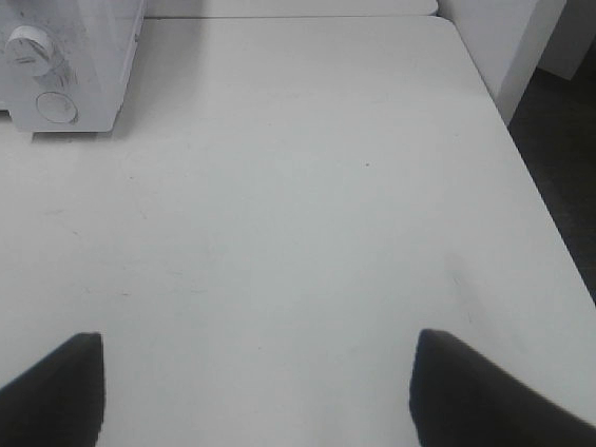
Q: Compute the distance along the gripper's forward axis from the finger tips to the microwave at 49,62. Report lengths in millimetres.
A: About 361 millimetres.
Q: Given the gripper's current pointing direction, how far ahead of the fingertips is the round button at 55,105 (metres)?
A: About 0.402 metres, forward only.
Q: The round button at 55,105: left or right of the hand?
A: It's left for the round button at 55,105.
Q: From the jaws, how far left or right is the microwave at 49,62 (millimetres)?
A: It comes to 165 millimetres left.
